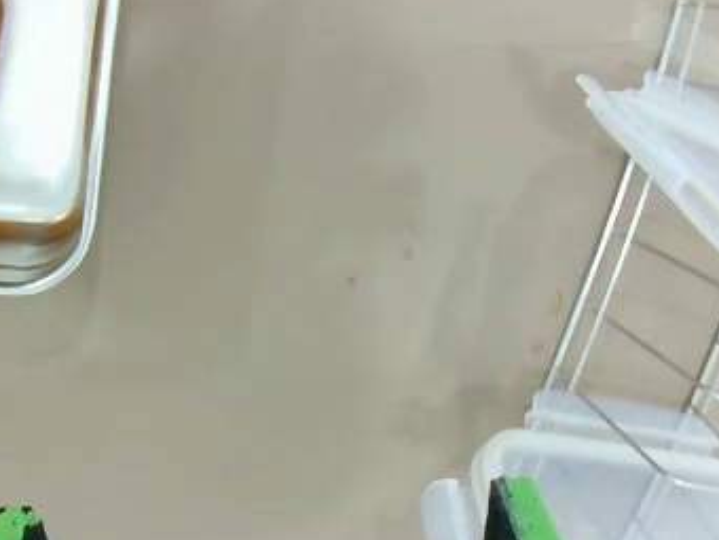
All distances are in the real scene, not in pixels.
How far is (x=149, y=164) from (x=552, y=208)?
0.172 meters

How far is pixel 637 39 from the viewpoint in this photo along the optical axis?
31.7cm

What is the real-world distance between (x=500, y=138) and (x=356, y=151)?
2.43 inches

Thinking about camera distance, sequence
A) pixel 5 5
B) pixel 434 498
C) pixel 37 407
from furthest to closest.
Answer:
1. pixel 434 498
2. pixel 37 407
3. pixel 5 5

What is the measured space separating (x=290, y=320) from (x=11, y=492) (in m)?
0.154

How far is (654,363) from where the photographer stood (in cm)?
36.7

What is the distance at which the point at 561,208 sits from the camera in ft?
1.091

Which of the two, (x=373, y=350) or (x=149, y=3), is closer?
(x=149, y=3)

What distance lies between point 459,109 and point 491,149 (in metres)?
0.022

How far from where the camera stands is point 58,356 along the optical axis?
30.6cm

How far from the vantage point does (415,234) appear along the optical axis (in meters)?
0.322

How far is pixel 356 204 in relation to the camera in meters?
0.314

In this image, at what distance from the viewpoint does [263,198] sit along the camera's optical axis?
305 millimetres

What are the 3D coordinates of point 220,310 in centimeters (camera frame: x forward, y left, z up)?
(31.5, 5.7, -1.6)

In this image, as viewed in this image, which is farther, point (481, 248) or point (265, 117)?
point (481, 248)

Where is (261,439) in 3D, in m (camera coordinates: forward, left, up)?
(0.335, 0.044, -0.075)

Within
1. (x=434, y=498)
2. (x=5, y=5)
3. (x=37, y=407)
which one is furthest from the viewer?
(x=434, y=498)

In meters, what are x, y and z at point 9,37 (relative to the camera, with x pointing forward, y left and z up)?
(0.265, 0.132, 0.092)

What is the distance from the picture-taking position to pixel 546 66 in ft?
1.027

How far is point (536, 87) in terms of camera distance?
31.5 cm

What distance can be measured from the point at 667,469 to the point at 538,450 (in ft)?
0.290

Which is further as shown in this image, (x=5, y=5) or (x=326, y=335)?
(x=326, y=335)

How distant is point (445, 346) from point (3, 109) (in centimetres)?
21.2
